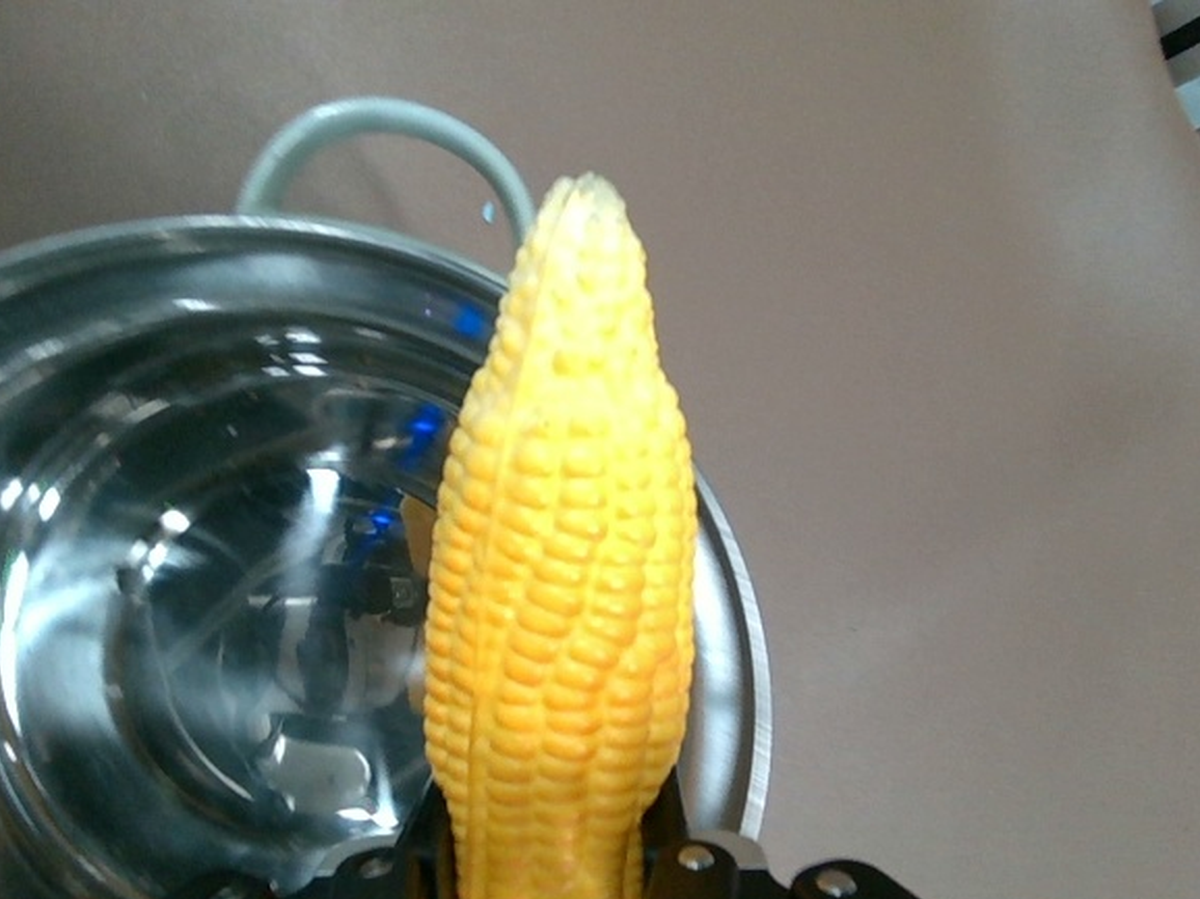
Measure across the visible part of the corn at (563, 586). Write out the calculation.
True size ≈ 4.1 cm
Edges: (429, 582), (691, 591)
Size in pixels = √((691 - 429)² + (591 - 582)²) = 262 px
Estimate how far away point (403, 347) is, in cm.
20.8
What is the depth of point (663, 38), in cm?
32.3
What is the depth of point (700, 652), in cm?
19.9
